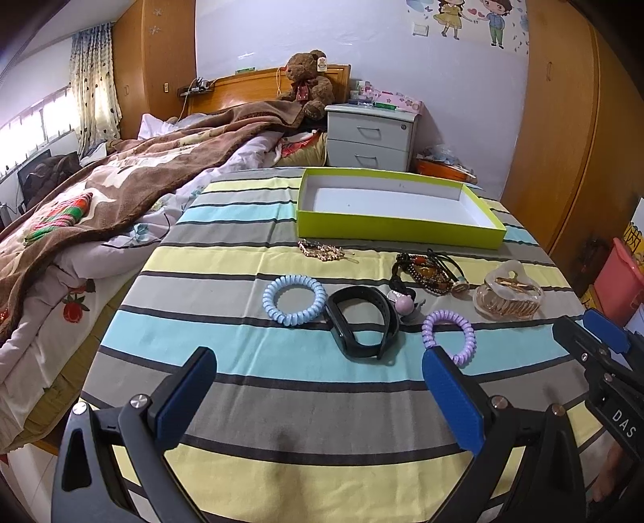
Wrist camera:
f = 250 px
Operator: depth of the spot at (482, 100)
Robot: The camera is 902 millimeters from the spot at (482, 100).
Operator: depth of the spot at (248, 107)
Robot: The camera is 1004 millimeters from the spot at (248, 107).
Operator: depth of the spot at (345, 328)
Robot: The camera is 173 millimeters from the spot at (345, 328).
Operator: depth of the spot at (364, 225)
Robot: The camera is 265 millimeters from the spot at (364, 225).
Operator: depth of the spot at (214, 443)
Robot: The camera is 120 millimeters from the spot at (214, 443).
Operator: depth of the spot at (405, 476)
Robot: The camera is 107 millimeters from the spot at (405, 476).
